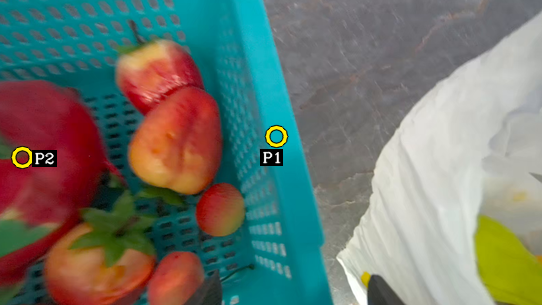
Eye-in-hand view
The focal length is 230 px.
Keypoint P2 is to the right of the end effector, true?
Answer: no
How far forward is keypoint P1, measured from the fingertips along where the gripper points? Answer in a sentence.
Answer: Moving straight along its axis, the tool tip reaches the level of keypoint P1 after 4.7 centimetres.
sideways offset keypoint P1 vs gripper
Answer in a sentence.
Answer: Taken left-right from the claw, keypoint P1 is located 0.5 centimetres left.
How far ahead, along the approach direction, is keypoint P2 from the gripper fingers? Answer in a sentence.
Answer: Looking down the gripper's axis, the fingertips are behind keypoint P2 by 4.8 centimetres.
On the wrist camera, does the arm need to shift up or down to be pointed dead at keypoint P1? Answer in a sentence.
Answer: In my own camera frame, to point at keypoint P1 I have to go up.
